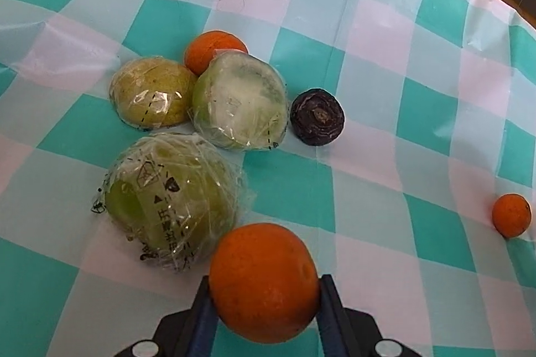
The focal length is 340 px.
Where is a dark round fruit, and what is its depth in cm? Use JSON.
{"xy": [315, 116], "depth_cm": 22.0}
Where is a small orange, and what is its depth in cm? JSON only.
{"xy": [511, 214], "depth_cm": 23.2}
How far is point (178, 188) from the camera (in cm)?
12.4
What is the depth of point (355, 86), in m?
0.255
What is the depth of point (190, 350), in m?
0.075
